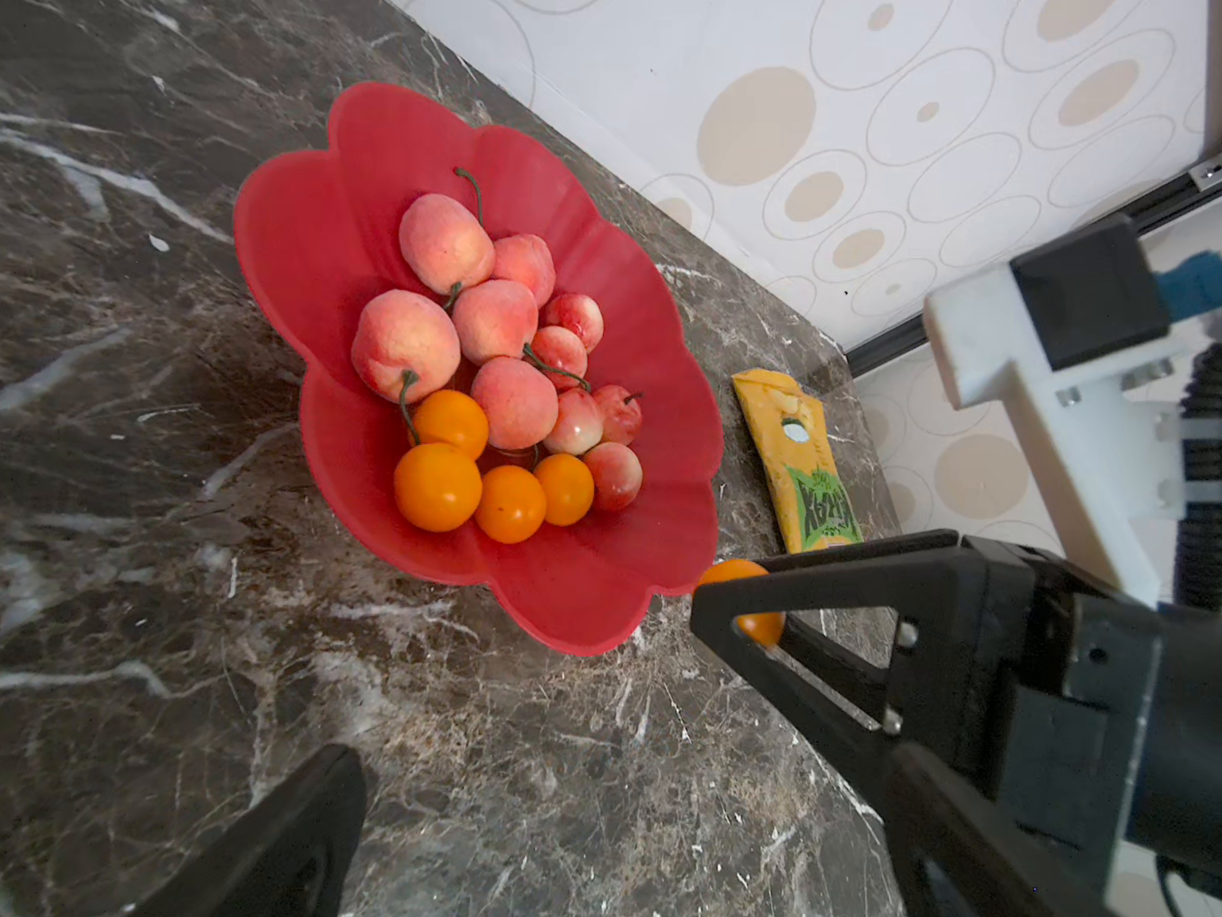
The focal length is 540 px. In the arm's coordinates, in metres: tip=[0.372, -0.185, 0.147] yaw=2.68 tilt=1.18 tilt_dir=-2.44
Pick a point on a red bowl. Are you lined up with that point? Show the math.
Red bowl: at (322, 204)
Spot straight below the gripper: (339, 796)
Error right in the image ~ -0.071 m
Error up in the image ~ 0.178 m
Image right, in the arm's axes = (cos(yaw), sin(yaw)) = (cos(2.68), sin(2.68)) = (-0.895, 0.445)
Image up, in the arm's axes = (-sin(yaw), cos(yaw)) = (-0.445, -0.895)
Move = error right * image right + error up * image up = -0.071 * (-0.895, 0.445) + 0.178 * (-0.445, -0.895) = (-0.016, -0.191) m
Goal = tip + move = (0.372, -0.185) + (-0.016, -0.191) = (0.356, -0.376) m
Distance to move = sqrt((-0.016)**2 + (-0.191)**2) = 0.192 m
Lined up (within 0.02 m)? 0.192 >= 0.02, so no
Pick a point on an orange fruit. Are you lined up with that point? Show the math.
Orange fruit: at (439, 486)
Spot straight below the gripper: (339, 796)
Error right in the image ~ -0.004 m
Error up in the image ~ 0.093 m
Image right, in the arm's axes = (cos(yaw), sin(yaw)) = (cos(2.68), sin(2.68)) = (-0.895, 0.445)
Image up, in the arm's axes = (-sin(yaw), cos(yaw)) = (-0.445, -0.895)
Move = error right * image right + error up * image up = -0.004 * (-0.895, 0.445) + 0.093 * (-0.445, -0.895) = (-0.038, -0.085) m
Goal = tip + move = (0.372, -0.185) + (-0.038, -0.085) = (0.334, -0.270) m
Distance to move = sqrt((-0.038)**2 + (-0.085)**2) = 0.093 m
Lined up (within 0.02 m)? 0.093 >= 0.02, so no
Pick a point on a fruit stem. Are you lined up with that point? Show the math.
Fruit stem: at (407, 374)
Spot straight below the gripper: (339, 796)
Error right in the image ~ -0.023 m (as if seen from straight overhead; perspective puts the point's pixel right of the landing spot)
Error up in the image ~ 0.135 m
Image right, in the arm's axes = (cos(yaw), sin(yaw)) = (cos(2.68), sin(2.68)) = (-0.895, 0.445)
Image up, in the arm's axes = (-sin(yaw), cos(yaw)) = (-0.445, -0.895)
Move = error right * image right + error up * image up = -0.023 * (-0.895, 0.445) + 0.135 * (-0.445, -0.895) = (-0.039, -0.131) m
Goal = tip + move = (0.372, -0.185) + (-0.039, -0.131) = (0.333, -0.316) m
Distance to move = sqrt((-0.039)**2 + (-0.131)**2) = 0.137 m
Lined up (within 0.02 m)? 0.137 >= 0.02, so no
